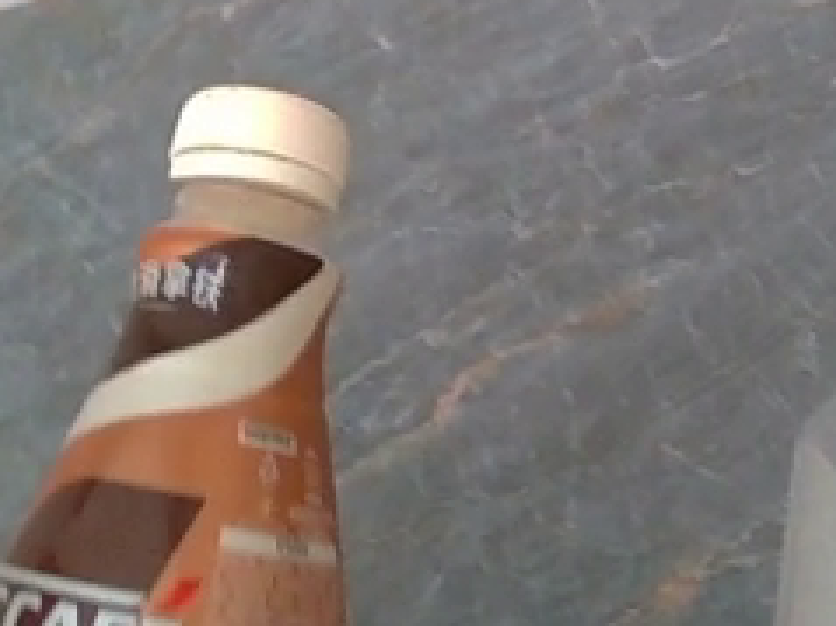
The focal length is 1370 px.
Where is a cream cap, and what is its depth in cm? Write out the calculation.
Pixel: (243, 134)
Edge pixels: (175, 125), (347, 158)
Apparent size = √((347 − 175)² + (158 − 125)²) = 175 px
Real size ≈ 3.2 cm
Depth = focal length × real size ÷ apparent size = 1370 × 3.2 ÷ 175 = 25.1 cm
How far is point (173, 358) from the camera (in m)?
0.231
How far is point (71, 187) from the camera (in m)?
0.639
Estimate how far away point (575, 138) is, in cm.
49.9
